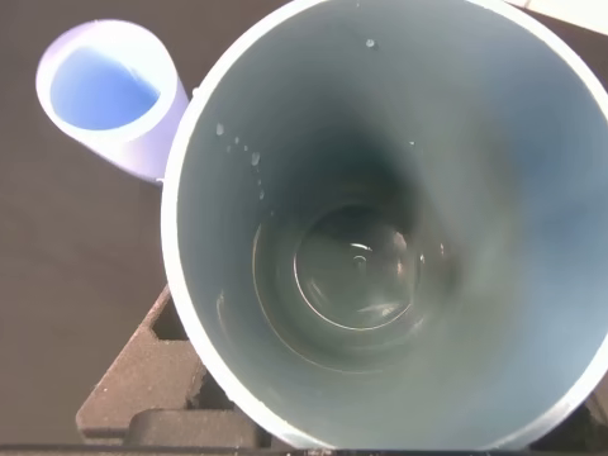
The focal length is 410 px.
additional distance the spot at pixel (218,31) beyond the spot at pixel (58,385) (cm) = 8.7
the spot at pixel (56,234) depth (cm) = 34.2
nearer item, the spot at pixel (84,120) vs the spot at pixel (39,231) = spot at pixel (84,120)
